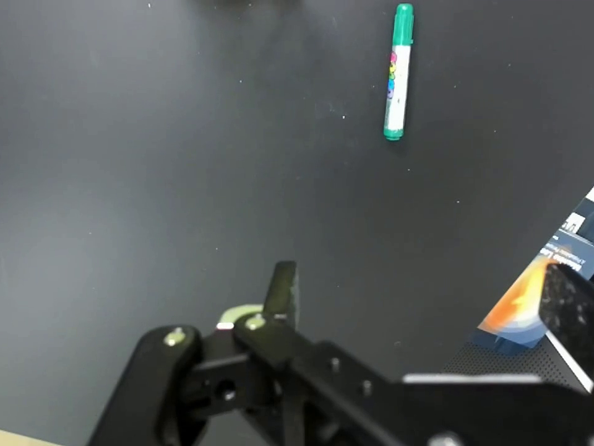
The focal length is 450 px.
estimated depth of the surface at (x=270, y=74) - 0.431 meters.
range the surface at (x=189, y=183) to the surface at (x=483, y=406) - 0.429 meters.
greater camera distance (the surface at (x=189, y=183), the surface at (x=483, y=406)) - The surface at (x=189, y=183).
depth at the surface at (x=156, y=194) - 0.487 meters.
